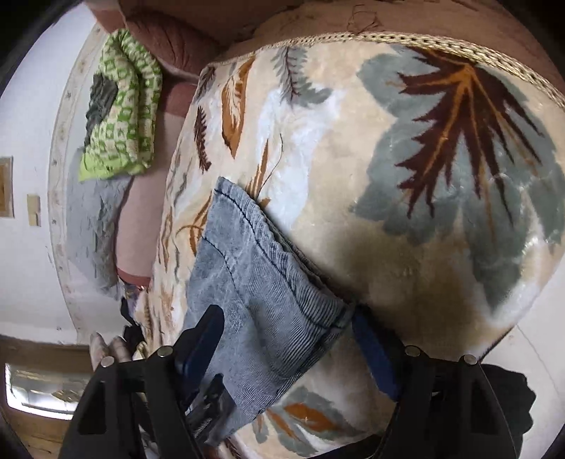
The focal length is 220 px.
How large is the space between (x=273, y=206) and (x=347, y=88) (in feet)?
0.308

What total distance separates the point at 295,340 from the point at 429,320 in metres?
0.070

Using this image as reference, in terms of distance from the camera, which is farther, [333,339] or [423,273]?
[333,339]

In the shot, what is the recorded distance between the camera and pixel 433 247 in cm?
7.3

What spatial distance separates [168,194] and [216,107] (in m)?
0.310

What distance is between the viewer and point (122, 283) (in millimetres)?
730

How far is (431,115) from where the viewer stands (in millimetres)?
67

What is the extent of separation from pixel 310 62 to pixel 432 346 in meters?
0.201

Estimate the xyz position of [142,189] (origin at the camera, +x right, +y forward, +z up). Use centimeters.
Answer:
(-43.8, 54.6, 18.1)

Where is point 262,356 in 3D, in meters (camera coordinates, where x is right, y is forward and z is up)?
(-0.016, 0.136, -0.074)

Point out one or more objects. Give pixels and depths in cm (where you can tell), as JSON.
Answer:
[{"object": "jeans", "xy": [261, 293], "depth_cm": 13.8}, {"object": "blanket", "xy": [441, 159], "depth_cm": 6.7}, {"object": "green patterned cloth", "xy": [120, 109]}]

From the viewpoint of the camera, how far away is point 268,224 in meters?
0.141

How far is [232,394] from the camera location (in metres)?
0.167

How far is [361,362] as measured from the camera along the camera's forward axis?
99 mm

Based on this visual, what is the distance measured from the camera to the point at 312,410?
0.120m

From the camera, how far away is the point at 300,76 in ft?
0.435

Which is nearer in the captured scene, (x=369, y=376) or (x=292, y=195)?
(x=369, y=376)

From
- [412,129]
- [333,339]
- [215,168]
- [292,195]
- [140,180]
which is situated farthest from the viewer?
[140,180]
